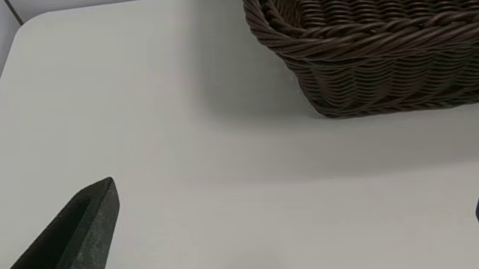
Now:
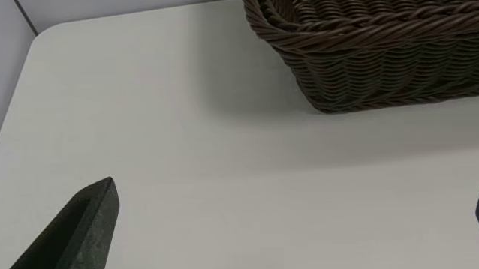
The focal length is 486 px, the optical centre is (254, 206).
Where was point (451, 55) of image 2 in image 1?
[468, 61]
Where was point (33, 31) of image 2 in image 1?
[17, 21]
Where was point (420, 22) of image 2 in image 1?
[438, 31]
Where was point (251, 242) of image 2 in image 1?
[250, 259]
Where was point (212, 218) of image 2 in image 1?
[209, 232]
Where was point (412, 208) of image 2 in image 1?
[421, 225]
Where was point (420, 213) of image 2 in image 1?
[430, 230]
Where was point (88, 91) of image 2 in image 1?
[78, 88]
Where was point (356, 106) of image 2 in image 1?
[363, 111]
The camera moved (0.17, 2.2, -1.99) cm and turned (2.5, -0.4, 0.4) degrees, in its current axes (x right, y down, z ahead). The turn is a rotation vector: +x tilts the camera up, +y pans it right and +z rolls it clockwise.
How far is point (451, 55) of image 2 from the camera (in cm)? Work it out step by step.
In image 1: (468, 61)
Lens distortion: small
Corrected for the turn = (468, 61) rotated by (-2.5, 0.4, -0.4) degrees = (469, 82)
Shift in y = 82 - 55 = 27 px
Pixels from centre = 82 - 206 = -124 px
Depth = (focal length · move down - pixels from centre · move ahead) / shift = (486 · 2.2 - (-124) · (-1.99)) / 27 = (1069.2 - 246.76) / 27 = 822.44 / 27 = 30.5 cm
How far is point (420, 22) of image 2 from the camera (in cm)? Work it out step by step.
In image 1: (438, 31)
Lens distortion: small
Corrected for the turn = (438, 31) rotated by (-2.5, 0.4, -0.4) degrees = (438, 53)
Shift in y = 53 - 22 = 31 px
Pixels from centre = 53 - 206 = -153 px
Depth = (focal length · move down - pixels from centre · move ahead) / shift = (486 · 2.2 - (-153) · (-1.99)) / 31 = (1069.2 - 304.47) / 31 = 764.73 / 31 = 24.7 cm
